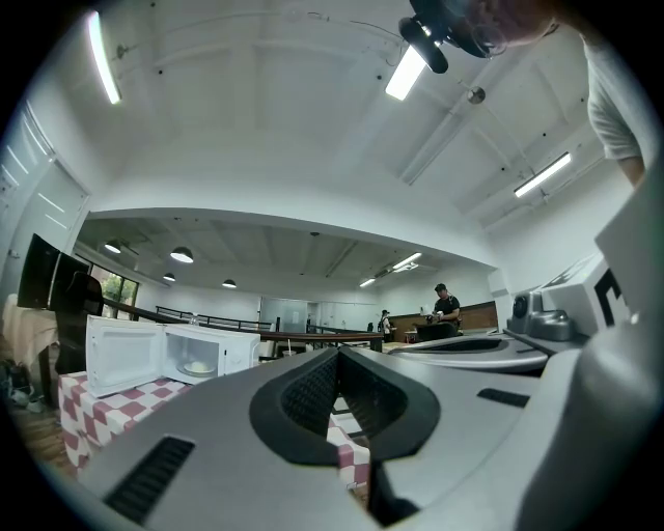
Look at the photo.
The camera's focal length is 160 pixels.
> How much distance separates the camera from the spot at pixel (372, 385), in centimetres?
6.5 centimetres
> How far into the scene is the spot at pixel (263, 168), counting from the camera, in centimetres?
173.4 centimetres
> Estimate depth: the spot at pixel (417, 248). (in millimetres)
2108 millimetres
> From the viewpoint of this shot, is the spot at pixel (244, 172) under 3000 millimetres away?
yep
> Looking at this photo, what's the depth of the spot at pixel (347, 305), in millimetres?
5310 millimetres
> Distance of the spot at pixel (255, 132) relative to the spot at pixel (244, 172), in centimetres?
105.9 centimetres
